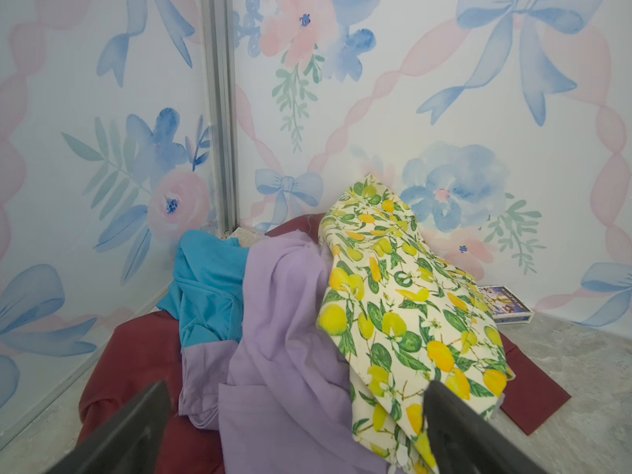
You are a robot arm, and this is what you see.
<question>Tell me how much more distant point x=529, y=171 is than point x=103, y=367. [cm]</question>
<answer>approx. 15.4 centimetres</answer>
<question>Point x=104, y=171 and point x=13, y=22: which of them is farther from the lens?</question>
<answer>point x=104, y=171</answer>
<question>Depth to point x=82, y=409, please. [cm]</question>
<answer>approx. 20.7 centimetres</answer>
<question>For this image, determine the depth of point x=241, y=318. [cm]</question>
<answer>approx. 30.3 centimetres</answer>
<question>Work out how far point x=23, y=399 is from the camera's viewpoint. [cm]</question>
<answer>approx. 26.5 centimetres</answer>
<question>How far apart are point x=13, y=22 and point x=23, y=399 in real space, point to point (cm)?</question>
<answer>approx. 34.8 centimetres</answer>
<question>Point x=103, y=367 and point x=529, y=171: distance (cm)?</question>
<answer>approx. 57.8 centimetres</answer>
